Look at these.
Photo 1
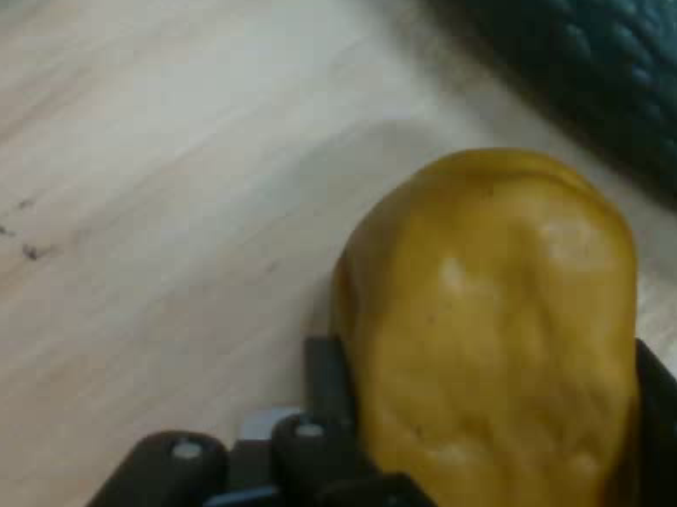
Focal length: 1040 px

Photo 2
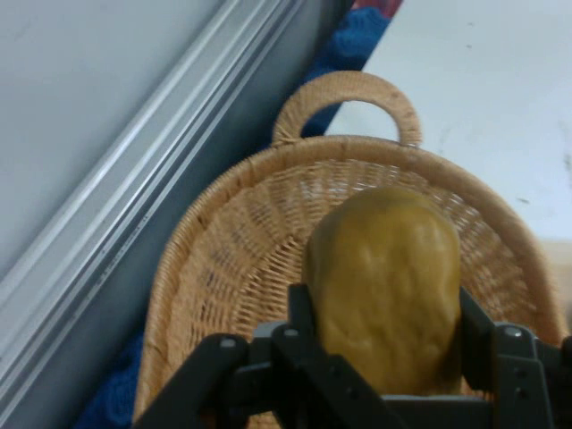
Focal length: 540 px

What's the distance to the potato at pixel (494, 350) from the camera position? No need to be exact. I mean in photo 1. The distance from the camera to the potato at pixel (494, 350) is 16 cm.
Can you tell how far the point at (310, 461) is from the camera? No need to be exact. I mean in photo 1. The scene depth at the point at (310, 461) is 13 cm.
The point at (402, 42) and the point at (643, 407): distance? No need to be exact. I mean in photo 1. The actual distance between the point at (402, 42) and the point at (643, 407) is close to 11 cm.
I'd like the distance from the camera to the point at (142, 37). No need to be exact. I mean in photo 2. Looking through the camera, the point at (142, 37) is about 55 cm away.
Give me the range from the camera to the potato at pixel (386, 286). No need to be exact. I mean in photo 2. The range from the camera to the potato at pixel (386, 286) is 15 cm.
